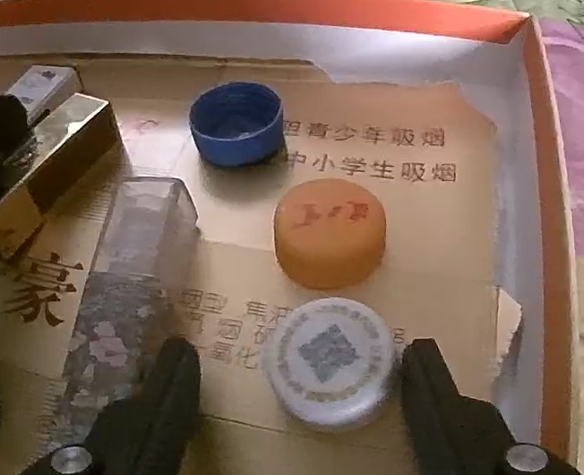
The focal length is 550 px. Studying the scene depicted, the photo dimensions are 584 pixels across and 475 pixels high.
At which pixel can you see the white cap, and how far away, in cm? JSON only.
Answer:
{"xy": [333, 374], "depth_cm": 11.8}

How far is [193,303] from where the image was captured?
14.5cm

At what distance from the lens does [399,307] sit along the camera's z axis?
5.48 inches

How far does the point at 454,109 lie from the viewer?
0.580ft

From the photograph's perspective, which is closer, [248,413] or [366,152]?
[248,413]

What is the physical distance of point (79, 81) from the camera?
0.672ft

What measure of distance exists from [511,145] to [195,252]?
0.100 m

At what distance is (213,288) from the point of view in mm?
147

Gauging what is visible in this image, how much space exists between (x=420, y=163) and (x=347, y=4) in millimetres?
62

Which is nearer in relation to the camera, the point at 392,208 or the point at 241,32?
the point at 392,208

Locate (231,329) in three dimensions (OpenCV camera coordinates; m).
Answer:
(-0.015, 0.024, 0.140)

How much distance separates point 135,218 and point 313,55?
0.096m

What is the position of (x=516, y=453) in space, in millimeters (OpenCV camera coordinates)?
(35, 34, 78)

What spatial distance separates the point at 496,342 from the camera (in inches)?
5.14

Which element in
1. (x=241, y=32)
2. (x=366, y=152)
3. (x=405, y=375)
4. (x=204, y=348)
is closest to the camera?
(x=405, y=375)

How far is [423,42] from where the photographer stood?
7.02 inches

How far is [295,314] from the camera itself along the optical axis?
0.419ft

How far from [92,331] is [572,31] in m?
0.224
